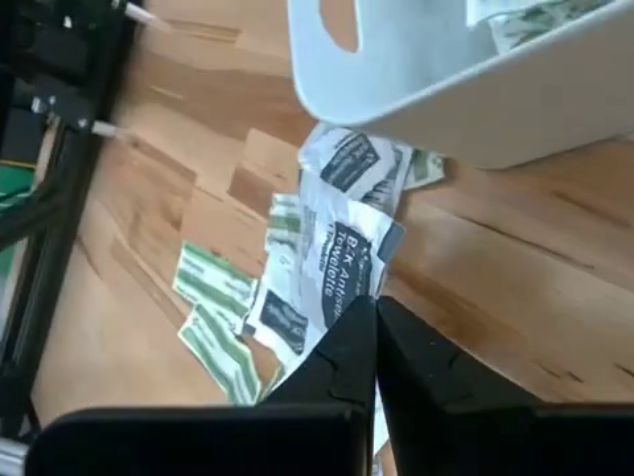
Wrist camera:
Input: depth from camera for the spot at (242,327)
Tell me briefly.
Output: I'd estimate 9.7 inches.
Input: Identify the one closer to the camera: the spot at (144,220) or the spot at (602,209). Tell me briefly.
Output: The spot at (602,209) is the nearer one.
Input: Estimate depth: the spot at (177,245). Tell me briefly.
Output: Roughly 12.1 inches from the viewpoint.
